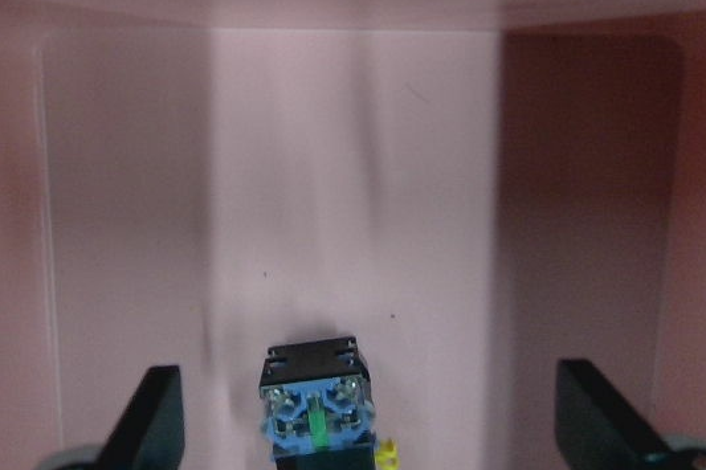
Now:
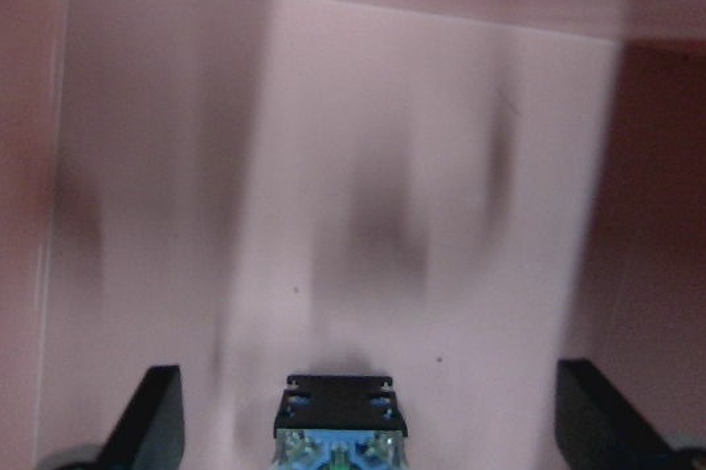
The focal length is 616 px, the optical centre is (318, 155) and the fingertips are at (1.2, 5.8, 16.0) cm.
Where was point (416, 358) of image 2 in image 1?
[374, 317]
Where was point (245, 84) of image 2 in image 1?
[200, 105]
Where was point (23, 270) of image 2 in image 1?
[30, 284]
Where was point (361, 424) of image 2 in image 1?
[328, 372]
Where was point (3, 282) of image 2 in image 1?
[17, 294]
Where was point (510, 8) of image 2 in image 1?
[398, 19]
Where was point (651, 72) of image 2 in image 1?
[529, 51]
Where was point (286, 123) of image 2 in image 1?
[239, 134]
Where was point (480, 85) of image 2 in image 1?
[391, 82]
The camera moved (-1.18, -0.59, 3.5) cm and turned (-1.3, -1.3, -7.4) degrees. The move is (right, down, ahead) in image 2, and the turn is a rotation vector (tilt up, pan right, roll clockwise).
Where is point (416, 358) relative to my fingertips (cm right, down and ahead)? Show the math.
Same point in image 1: (374, 317)
Lens distortion: small
With the camera's turn undone = (374, 317) rotated by (1.3, 1.3, 7.4) degrees = (367, 309)
Parallax in x = 367 - 416 = -49 px
Pixels from centre = 367 - 318 = 49 px
Depth = (focal length · move right - pixels from centre · move ahead) / parallax = (616 · (-1.18) - 49 · 3.5) / (-49) = (-726.88 - 171.5) / (-49) = -898.38 / (-49) = 18.3 cm
Right of the camera = (x - centre x) · depth / focal length = (416 - 318) · 18.3 / 616 = 2.9 cm
Down from the camera = (y - centre y) · depth / focal length = (358 - 155) · 18.3 / 616 = 6.0 cm
Offset = (right, down, depth) - fingertips = (2.9, 6.0, 18.3) - (1.2, 5.8, 16.0) = (1.7, 0.2, 2.3) cm
Is that point where the fingertips would close? no
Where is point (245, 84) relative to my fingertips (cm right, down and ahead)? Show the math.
Same point in image 1: (200, 105)
Lens distortion: small
With the camera's turn undone = (200, 105) rotated by (1.3, 1.3, 7.4) degrees = (222, 77)
Parallax in x = 222 - 245 = -23 px
Pixels from centre = 222 - 318 = -96 px
Depth = (focal length · move right - pixels from centre · move ahead) / parallax = (616 · (-1.18) - (-96) · 3.5) / (-23) = (-726.88 - (-336)) / (-23) = -390.88 / (-23) = 17.0 cm
Right of the camera = (x - centre x) · depth / focal length = (245 - 318) · 17.0 / 616 = -2.0 cm
Down from the camera = (y - centre y) · depth / focal length = (84 - 155) · 17.0 / 616 = -2.0 cm
Offset = (right, down, depth) - fingertips = (-2.0, -2.0, 17.0) - (1.2, 5.8, 16.0) = (-3.2, -7.8, 1.0) cm
Is that point where the fingertips would close? no
